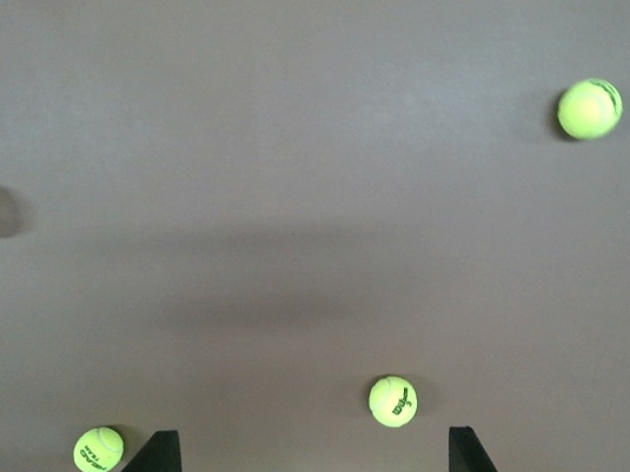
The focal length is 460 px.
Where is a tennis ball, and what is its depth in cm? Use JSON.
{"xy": [590, 108], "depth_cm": 52.0}
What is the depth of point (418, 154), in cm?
60.0
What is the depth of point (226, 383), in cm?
69.9
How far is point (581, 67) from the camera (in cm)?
56.2
